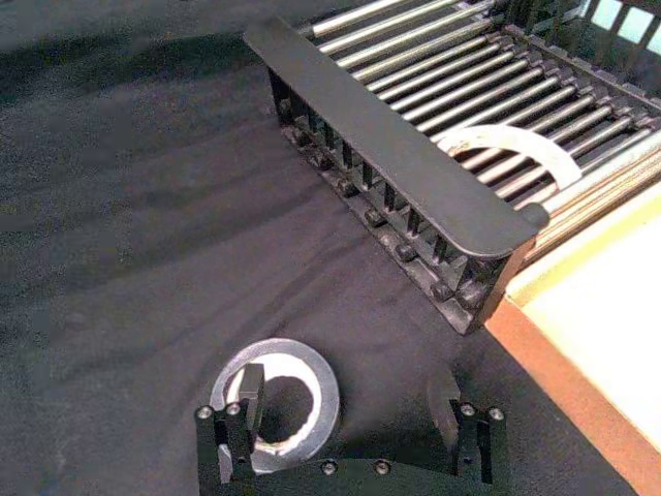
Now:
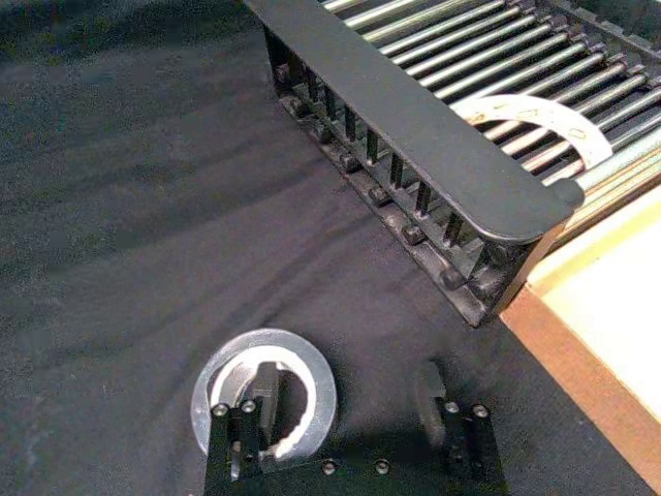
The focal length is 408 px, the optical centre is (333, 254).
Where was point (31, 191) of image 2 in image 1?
[53, 217]
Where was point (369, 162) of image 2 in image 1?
[364, 187]
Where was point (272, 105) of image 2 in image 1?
[275, 135]
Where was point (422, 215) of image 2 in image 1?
[414, 235]
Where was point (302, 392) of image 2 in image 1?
[308, 394]
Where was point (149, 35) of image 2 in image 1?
[158, 71]
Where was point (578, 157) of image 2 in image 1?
[553, 180]
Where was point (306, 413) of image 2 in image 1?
[313, 412]
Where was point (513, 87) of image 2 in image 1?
[494, 117]
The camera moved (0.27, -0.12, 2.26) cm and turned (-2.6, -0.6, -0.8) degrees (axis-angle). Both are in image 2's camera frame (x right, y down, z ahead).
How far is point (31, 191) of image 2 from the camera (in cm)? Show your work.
Same point in image 1: (53, 217)
Lens distortion: small
Corrected for the turn = (53, 217) rotated by (2.6, 0.6, 0.8) degrees = (58, 195)
Parallax in x = 58 - 31 = 27 px
Pixels from centre = 58 - 333 = -275 px
Depth = (focal length · move right - pixels from centre · move ahead) / parallax = (408 · 0.27 - (-275) · 2.26) / 27 = (110.16 - (-621.5)) / 27 = 731.66 / 27 = 27.1 cm
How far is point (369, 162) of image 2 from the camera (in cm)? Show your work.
Same point in image 1: (364, 187)
Lens distortion: small
Corrected for the turn = (364, 187) rotated by (2.6, 0.6, 0.8) degrees = (370, 168)
Parallax in y = 168 - 162 = 6 px, too small to triangulate
Depth by eye ≈ 23.1 cm
